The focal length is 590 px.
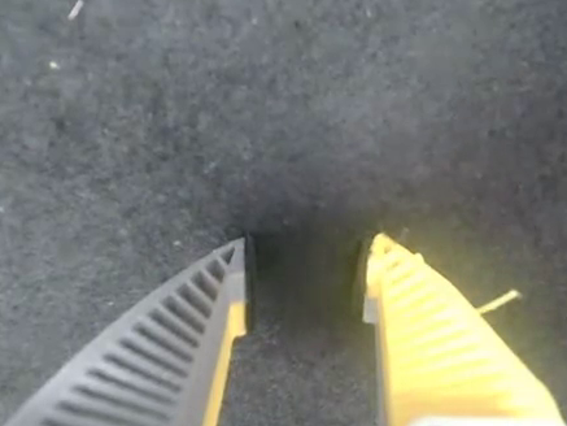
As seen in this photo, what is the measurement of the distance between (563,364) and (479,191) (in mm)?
51

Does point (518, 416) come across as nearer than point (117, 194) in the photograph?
Yes

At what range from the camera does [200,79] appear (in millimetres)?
95

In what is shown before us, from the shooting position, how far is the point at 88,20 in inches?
3.55

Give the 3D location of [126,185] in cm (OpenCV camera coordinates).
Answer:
(-2.8, -0.5, 10.6)

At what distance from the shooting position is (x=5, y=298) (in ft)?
0.403

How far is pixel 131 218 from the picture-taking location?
4.35 inches

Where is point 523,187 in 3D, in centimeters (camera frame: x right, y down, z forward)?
(4.2, -0.4, 10.3)

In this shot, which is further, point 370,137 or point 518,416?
point 370,137

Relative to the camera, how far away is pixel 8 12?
0.090 m

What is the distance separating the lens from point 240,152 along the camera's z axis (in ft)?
0.334

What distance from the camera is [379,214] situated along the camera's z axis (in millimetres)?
108

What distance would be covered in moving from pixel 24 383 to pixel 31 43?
7.9cm

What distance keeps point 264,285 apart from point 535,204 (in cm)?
5.3

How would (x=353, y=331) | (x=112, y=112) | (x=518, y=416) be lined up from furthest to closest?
(x=353, y=331)
(x=112, y=112)
(x=518, y=416)

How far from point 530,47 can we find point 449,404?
0.178 feet

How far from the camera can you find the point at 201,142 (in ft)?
0.332

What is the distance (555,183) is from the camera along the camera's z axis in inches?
4.02

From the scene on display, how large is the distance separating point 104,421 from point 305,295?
5.0 centimetres

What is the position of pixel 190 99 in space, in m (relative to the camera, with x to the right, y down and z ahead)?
(-0.015, -0.019, 0.097)

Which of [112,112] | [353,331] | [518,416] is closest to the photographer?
[518,416]

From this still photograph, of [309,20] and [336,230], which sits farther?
[336,230]
